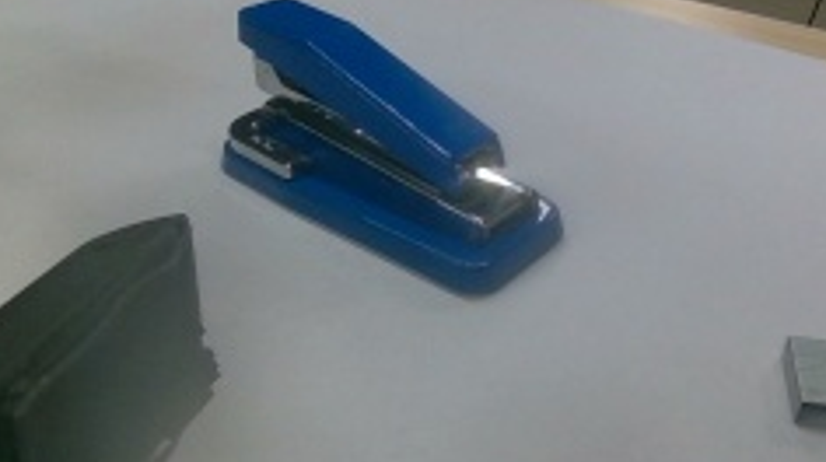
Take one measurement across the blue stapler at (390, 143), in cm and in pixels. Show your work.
Physical size: about 5.6 cm
Opposite edges: (345, 231), (422, 82)
Size in the image = sqrt((422 - 345)^2 + (231 - 82)^2) = 168 px
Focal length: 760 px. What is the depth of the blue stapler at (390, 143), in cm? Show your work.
Depth = focal length * physical size / size in the image = 760 * 5.6 / 168 = 25.3 cm
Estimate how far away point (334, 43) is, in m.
0.258
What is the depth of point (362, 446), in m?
0.186
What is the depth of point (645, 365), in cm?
20.8
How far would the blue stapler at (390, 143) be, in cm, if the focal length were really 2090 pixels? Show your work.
Depth = focal length * physical size / size in the image = 2090 * 5.6 / 168 = 69.7 cm
